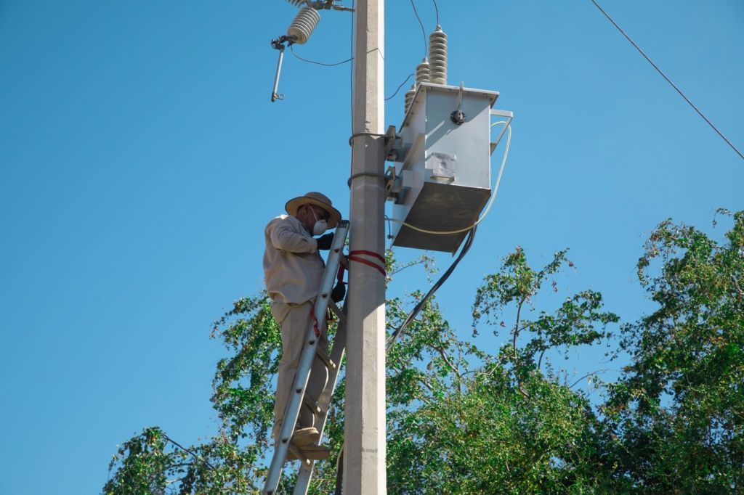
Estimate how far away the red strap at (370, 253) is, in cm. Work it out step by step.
Endpoints: (348, 254), (385, 257)
Actual size ≈ 18.2 cm
Size in the image = √((385 − 348)² + (257 − 254)²) = 37 px
Focal length ≈ 1860 px
Distance from the camera = focal length × actual size / size in the image = 1860 × 18.2 / 37 = 914.9 cm
